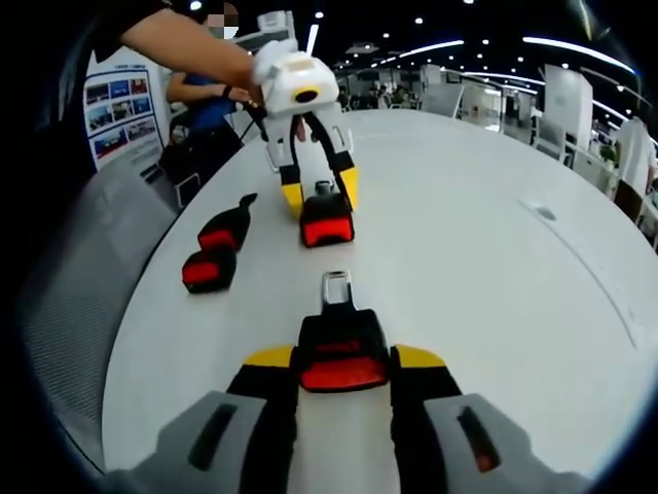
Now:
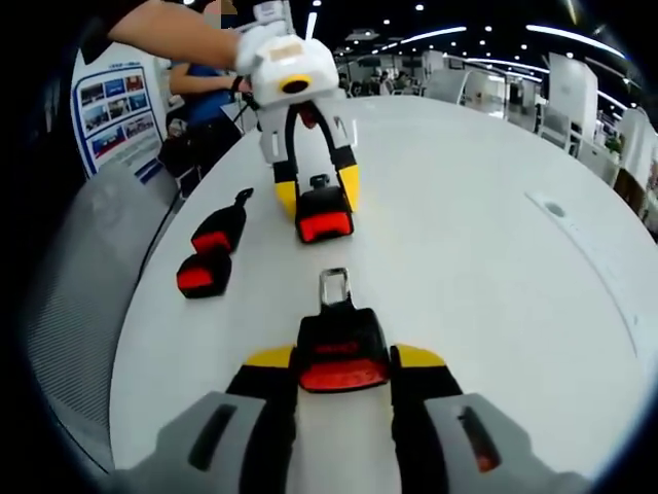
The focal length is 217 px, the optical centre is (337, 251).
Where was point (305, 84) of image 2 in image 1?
[315, 94]
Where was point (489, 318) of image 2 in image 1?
[486, 311]
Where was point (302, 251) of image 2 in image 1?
[305, 254]
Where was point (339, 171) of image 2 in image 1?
[340, 175]
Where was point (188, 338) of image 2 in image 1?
[190, 332]
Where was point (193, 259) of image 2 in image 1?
[199, 255]
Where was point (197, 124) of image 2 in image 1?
[200, 131]
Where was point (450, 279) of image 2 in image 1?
[448, 276]
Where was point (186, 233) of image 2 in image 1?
[192, 231]
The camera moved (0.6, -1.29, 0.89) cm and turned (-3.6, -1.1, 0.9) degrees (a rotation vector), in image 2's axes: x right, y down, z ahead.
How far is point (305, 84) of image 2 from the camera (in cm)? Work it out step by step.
Same point in image 1: (315, 94)
Lens distortion: too large to triangulate
Depth by eye ≈ 14.0 cm
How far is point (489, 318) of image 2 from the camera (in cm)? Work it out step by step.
Same point in image 1: (486, 311)
Lens distortion: too large to triangulate
Depth by eye ≈ 12.3 cm
